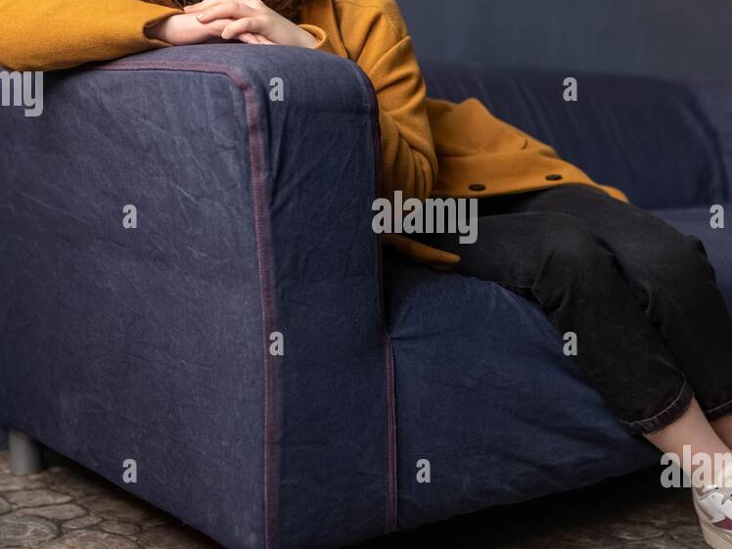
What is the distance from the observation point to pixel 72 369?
62.6 inches

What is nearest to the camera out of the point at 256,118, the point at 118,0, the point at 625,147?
the point at 256,118

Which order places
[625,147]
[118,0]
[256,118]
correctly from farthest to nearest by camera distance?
[625,147] → [118,0] → [256,118]

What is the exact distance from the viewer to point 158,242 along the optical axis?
135 centimetres

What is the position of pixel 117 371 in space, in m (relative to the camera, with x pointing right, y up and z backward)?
(-0.31, -0.12, -1.47)

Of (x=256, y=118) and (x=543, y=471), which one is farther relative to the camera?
(x=543, y=471)

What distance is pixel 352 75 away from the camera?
1247 mm

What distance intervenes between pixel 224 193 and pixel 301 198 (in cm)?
8

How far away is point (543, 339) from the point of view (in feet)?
4.71

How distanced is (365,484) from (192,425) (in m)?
0.20

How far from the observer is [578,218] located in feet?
5.20

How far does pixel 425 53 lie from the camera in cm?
255

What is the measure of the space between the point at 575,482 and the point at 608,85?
118cm

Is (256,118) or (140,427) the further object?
(140,427)

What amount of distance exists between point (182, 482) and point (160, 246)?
0.27 meters

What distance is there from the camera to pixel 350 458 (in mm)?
1287

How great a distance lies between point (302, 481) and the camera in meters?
1.25

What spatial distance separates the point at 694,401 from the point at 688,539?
260 millimetres

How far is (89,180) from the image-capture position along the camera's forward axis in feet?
4.89

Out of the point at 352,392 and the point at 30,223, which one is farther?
the point at 30,223

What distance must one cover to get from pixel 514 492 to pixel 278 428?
1.18 feet

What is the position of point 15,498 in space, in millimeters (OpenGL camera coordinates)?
(-531, -340, -1821)

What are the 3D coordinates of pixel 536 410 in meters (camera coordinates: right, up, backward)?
(0.21, -0.17, -1.43)
